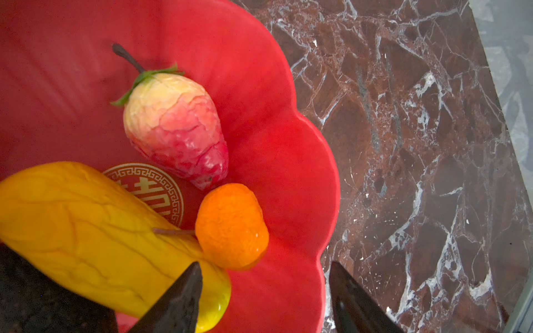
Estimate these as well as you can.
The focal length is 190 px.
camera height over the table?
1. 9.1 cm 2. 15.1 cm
2. 15.1 cm
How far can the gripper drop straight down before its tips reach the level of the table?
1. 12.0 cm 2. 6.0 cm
2. 6.0 cm
